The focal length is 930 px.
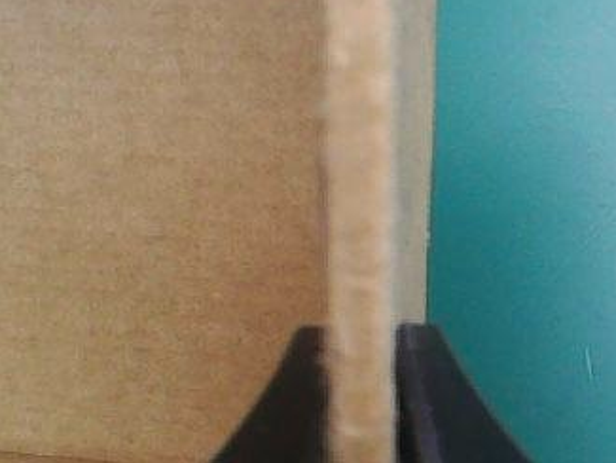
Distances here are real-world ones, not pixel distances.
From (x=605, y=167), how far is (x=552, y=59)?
0.05 m

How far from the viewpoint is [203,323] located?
18.9 cm

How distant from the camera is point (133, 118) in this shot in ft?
0.57

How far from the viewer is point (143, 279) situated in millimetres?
187

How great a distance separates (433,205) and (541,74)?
0.07 metres

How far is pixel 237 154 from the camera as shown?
17.6 cm

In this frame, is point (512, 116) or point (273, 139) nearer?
point (273, 139)

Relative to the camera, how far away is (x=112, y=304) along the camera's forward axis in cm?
19.0

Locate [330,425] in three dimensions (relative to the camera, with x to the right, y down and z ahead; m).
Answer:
(0.002, 0.018, 0.092)

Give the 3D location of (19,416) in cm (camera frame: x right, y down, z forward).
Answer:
(-5.9, 3.7, 20.0)

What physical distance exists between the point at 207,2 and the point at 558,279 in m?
0.21

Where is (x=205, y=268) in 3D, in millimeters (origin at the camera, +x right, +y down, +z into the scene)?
(-20, 7, 185)

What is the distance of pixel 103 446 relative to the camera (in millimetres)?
201

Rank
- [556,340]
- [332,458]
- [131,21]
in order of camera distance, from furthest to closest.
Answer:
[556,340] → [131,21] → [332,458]

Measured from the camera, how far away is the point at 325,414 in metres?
0.10

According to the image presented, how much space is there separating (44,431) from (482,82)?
0.22 meters

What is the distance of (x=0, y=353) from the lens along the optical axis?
19.6 centimetres

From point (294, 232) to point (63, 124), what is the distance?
0.05 metres

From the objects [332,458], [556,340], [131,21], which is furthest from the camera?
[556,340]

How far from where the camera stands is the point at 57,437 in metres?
0.20

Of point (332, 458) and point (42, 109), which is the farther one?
point (42, 109)

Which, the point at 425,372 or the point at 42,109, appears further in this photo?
the point at 42,109

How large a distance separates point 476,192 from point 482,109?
0.108ft
